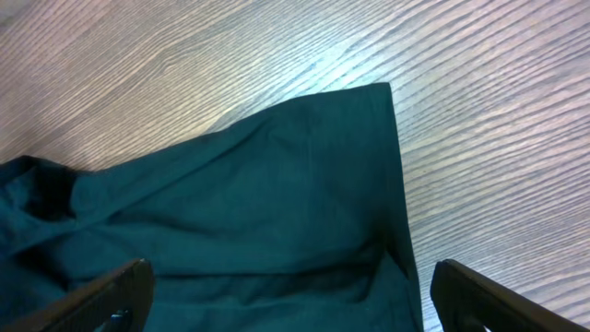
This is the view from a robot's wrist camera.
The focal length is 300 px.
Input: how far to the fabric near (259, 210) from the fingertips
In centimetres, please. Tell me briefly.
Output: The straight-line distance between the gripper tips and the fabric near (259, 210) is 23.5 cm.
